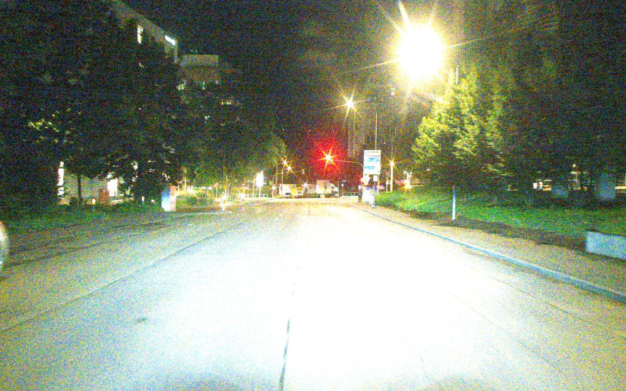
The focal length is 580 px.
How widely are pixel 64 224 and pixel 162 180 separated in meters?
14.5

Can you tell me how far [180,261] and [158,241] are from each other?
4.92m

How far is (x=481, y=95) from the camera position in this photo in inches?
935

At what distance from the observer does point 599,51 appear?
46.9 feet

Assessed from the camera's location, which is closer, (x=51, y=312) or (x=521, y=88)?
(x=51, y=312)

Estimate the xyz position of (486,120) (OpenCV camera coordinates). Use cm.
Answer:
(699, -287, 2307)

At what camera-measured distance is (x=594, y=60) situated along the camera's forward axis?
47.8 ft

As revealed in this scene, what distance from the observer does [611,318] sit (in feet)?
24.1

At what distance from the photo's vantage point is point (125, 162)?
33.4 m

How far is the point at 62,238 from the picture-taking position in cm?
1696

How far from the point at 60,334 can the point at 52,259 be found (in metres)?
7.31

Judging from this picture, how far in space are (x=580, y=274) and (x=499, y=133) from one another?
9465 millimetres

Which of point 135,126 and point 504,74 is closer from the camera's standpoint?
point 504,74

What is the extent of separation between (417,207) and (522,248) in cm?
2526

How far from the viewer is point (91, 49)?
2407cm

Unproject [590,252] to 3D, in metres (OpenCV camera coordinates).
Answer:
(6.93, 1.35, 14.25)

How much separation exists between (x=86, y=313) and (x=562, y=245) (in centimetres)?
1332

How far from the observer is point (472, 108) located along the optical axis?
24961 millimetres

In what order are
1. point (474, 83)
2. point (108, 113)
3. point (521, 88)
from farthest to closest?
point (474, 83)
point (108, 113)
point (521, 88)

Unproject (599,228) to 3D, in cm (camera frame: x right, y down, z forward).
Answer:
(777, 87, 1545)

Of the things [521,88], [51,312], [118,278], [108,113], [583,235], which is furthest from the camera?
[108,113]

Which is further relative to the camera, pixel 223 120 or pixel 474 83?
pixel 223 120

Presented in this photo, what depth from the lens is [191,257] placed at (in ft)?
43.3
